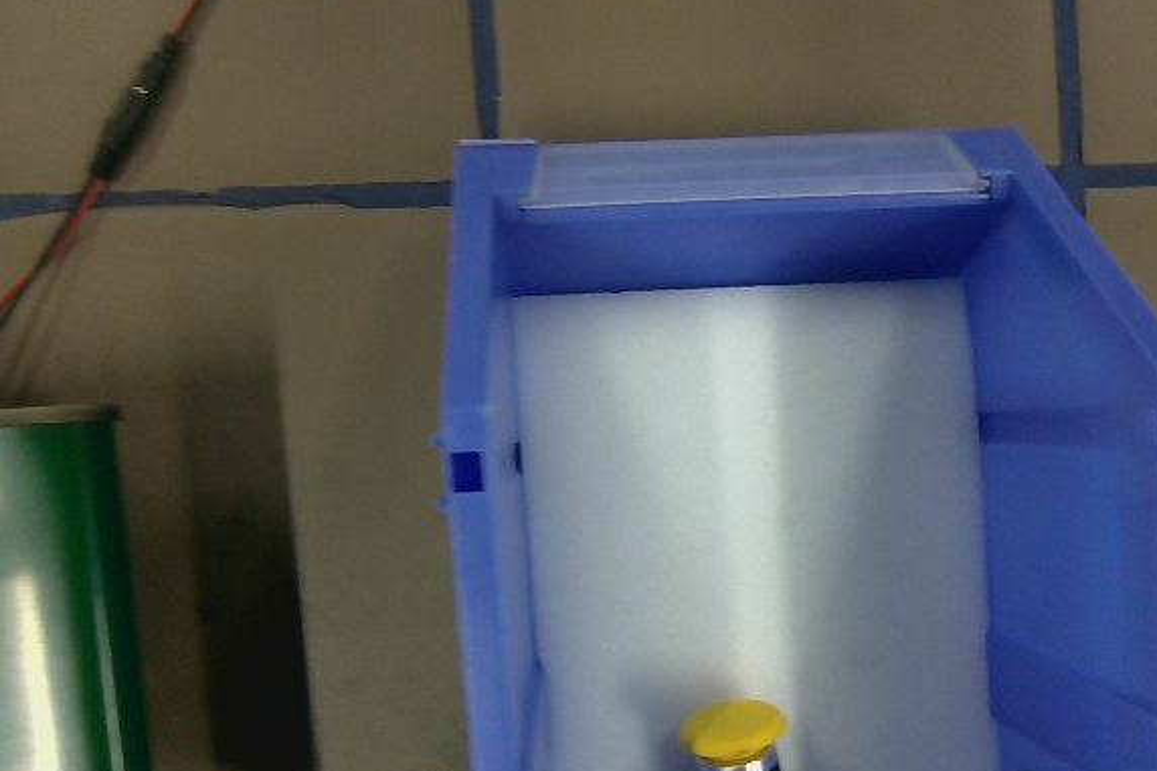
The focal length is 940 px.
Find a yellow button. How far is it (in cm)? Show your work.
Location: (731, 733)
Opposite edges: (680, 740), (784, 725)
Size in pixels = sqrt((784 - 680)^2 + (740 - 725)^2) = 105 px
True size: about 3.7 cm
Depth = focal length * true size / size in pixels = 940 * 3.7 / 105 = 33.1 cm
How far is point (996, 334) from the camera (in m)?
0.339
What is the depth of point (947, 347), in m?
0.357
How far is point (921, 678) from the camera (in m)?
0.361
